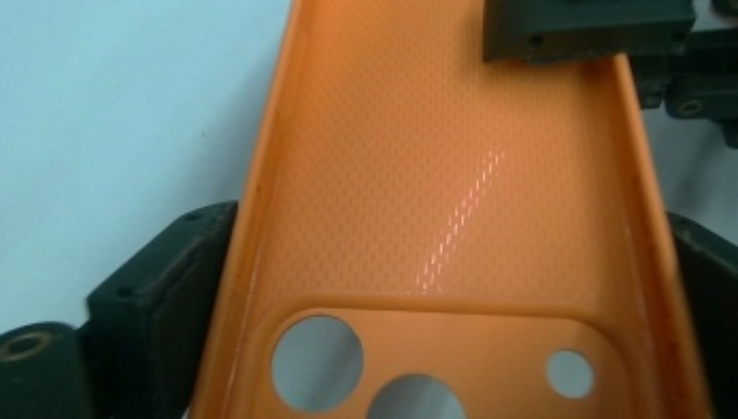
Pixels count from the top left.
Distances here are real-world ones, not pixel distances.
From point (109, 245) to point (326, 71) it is 0.114 m.
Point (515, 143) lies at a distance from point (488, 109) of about 0.009 m.
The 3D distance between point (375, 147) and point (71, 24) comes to 0.175 m.
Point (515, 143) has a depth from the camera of 0.090 m.
